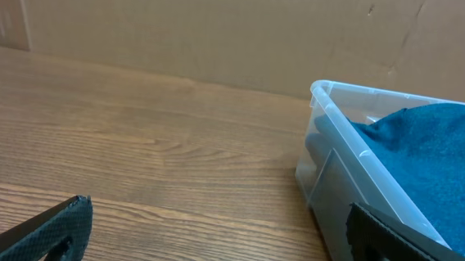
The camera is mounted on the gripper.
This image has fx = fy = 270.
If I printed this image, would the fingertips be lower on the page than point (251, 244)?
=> No.
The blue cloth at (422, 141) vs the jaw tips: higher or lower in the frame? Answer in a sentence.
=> In the frame, the blue cloth at (422, 141) appears higher than the jaw tips.
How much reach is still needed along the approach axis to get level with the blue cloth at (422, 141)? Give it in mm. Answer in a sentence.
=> In the gripper's forward direction, the gap from the tips to the blue cloth at (422, 141) measures 179 millimeters.
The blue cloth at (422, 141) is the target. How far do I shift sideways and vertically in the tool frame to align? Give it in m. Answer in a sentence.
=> The sideways and vertical offset from the gripper's axis to the blue cloth at (422, 141) is 0.225 meters right and 0.079 meters down.
